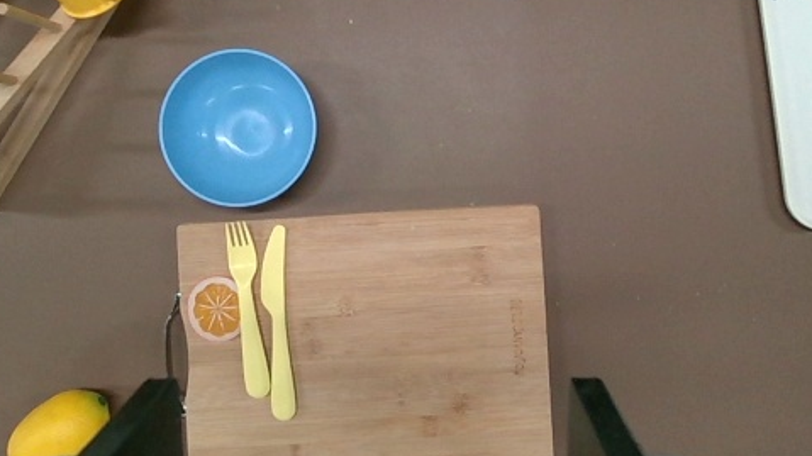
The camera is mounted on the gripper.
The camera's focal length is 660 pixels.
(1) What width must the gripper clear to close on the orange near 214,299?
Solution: 0.047 metres or so.
